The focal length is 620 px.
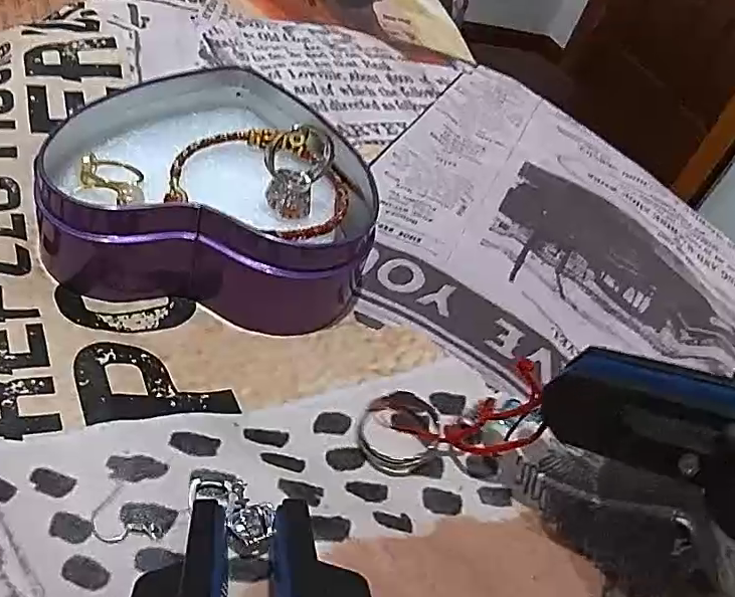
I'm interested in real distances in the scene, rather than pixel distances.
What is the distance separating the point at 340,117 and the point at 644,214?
0.507 feet

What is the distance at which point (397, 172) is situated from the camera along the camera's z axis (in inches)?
9.97

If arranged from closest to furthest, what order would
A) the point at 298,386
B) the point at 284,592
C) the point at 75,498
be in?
1. the point at 284,592
2. the point at 75,498
3. the point at 298,386

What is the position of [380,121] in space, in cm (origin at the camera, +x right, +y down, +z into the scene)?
(0.8, -8.1, 27.5)

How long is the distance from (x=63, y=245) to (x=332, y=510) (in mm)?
100

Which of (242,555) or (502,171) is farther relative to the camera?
(502,171)

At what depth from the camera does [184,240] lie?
0.525 feet

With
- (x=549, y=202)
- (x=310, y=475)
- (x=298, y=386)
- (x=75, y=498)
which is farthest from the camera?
(x=549, y=202)

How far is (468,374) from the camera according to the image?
0.603 feet

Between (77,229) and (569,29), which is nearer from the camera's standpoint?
(77,229)

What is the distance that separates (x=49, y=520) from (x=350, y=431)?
0.080 m

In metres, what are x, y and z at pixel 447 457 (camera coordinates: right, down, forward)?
(0.022, 0.042, 0.162)

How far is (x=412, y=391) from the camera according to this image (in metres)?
0.175

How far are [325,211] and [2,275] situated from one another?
0.097 m

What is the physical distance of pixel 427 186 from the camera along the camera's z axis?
25.1 centimetres

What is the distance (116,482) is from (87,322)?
0.171 feet

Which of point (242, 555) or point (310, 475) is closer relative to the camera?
point (242, 555)

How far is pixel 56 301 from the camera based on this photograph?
158 mm

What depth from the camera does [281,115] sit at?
0.699ft

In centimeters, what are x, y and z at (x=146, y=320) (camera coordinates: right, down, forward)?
(-6.2, 0.6, 16.7)

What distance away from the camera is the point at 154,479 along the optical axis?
0.419 feet

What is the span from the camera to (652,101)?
5.981ft

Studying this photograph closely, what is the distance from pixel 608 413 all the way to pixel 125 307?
0.132 metres
